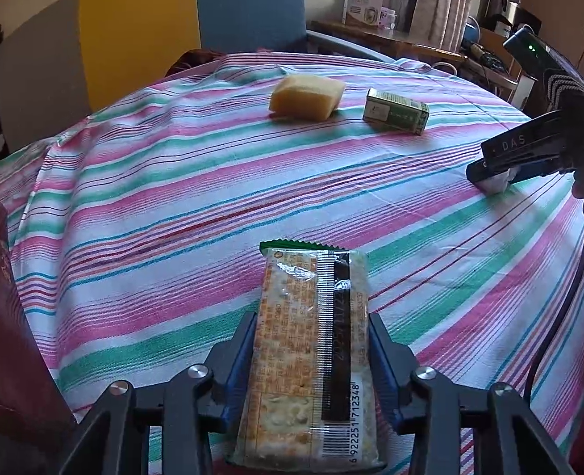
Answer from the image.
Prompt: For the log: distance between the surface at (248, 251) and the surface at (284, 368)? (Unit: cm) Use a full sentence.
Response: Going straight from the surface at (248, 251) to the surface at (284, 368) covers 7.7 centimeters.

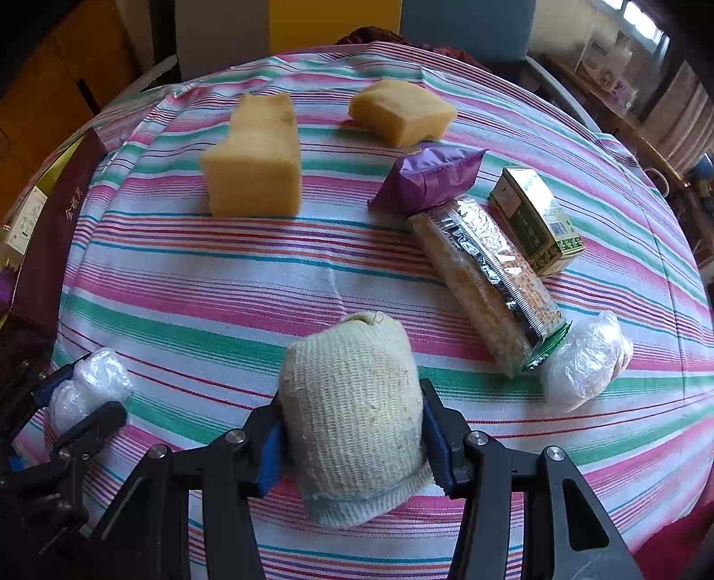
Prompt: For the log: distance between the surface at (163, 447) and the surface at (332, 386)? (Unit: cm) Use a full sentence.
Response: Going straight from the surface at (163, 447) to the surface at (332, 386) covers 5.9 centimeters.

